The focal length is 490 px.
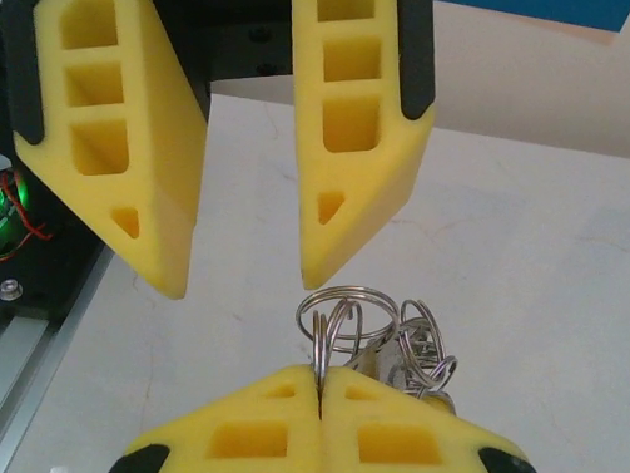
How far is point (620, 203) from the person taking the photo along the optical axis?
1.716ft

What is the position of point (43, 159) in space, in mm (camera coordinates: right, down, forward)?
(-50, -14, 89)

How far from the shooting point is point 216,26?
13.1 cm

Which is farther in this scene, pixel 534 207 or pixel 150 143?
pixel 534 207

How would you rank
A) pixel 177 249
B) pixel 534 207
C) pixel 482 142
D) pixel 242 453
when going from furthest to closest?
pixel 482 142 > pixel 534 207 > pixel 177 249 > pixel 242 453

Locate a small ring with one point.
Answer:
(350, 314)

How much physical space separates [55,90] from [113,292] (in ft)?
0.862

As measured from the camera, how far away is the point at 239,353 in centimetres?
31.0

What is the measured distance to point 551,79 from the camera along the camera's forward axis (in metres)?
0.614

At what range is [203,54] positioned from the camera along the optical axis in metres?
0.139

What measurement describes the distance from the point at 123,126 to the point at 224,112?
1.548 feet

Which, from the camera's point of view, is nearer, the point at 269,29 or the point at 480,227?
the point at 269,29

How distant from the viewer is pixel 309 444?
6.6 centimetres

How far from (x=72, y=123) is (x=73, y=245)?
0.282m

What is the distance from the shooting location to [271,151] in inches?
19.49

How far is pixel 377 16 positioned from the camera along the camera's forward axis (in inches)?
3.48

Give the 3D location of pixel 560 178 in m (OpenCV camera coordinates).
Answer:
(0.274, -0.064, 0.543)

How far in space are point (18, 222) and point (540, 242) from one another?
1.405ft
